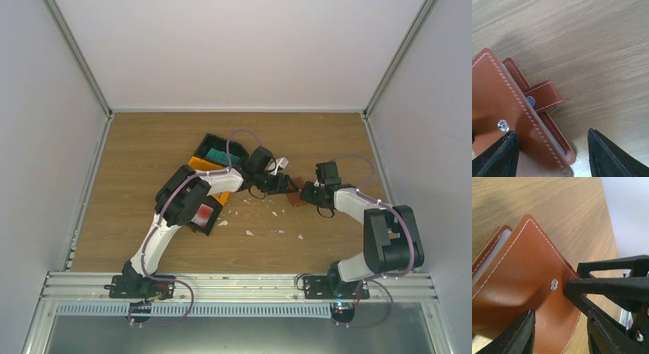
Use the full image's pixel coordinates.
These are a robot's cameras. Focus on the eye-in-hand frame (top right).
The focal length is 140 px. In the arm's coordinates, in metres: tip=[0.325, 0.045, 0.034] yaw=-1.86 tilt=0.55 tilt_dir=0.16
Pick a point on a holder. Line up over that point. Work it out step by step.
Holder: at (493, 99)
Going straight down, the gripper lands at: (553, 138)
Error right in the image ≈ -0.041 m
Error up in the image ≈ 0.026 m
Image right, in the arm's axes = (cos(yaw), sin(yaw)) = (cos(-1.86), sin(-1.86)) = (-0.285, -0.958)
Image up, in the arm's axes = (-sin(yaw), cos(yaw)) = (0.958, -0.285)
Move = error right · image right + error up · image up = -0.041 · (-0.285, -0.958) + 0.026 · (0.958, -0.285) = (0.037, 0.032) m
New position = tip + move = (0.325, 0.045) + (0.037, 0.032) = (0.362, 0.077) m
Distance to move = √(0.037² + 0.032²) = 0.049 m
Already lined up (within 0.02 m)? 0.049 ≥ 0.02, so no
